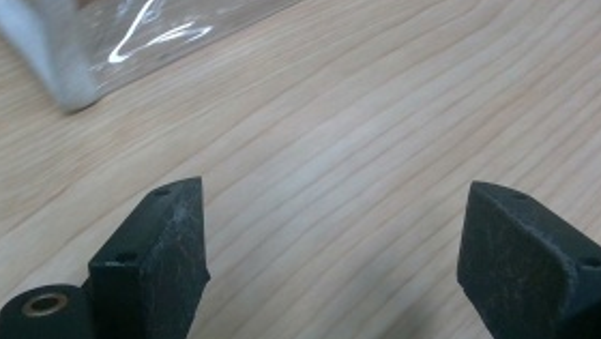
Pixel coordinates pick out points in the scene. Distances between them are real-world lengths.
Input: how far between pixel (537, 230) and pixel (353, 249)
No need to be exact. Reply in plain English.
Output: My estimate is 5 cm.
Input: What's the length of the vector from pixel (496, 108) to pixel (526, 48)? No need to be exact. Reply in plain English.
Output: 3 cm or so.
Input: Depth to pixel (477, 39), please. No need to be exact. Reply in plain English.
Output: Looks like 17 cm.
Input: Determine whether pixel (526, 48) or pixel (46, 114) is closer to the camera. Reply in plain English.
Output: Pixel (46, 114), it seems.
